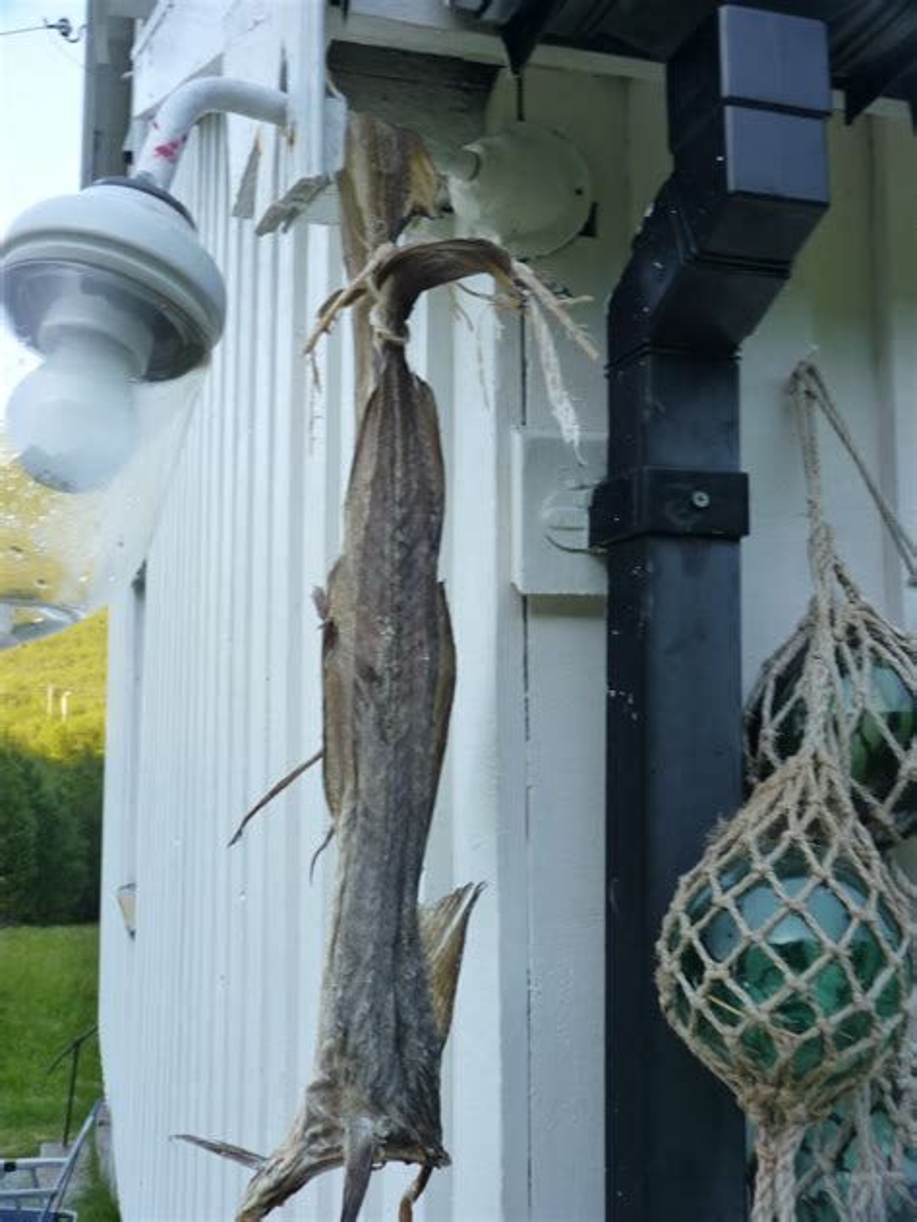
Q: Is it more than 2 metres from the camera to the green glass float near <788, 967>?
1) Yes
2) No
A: 2
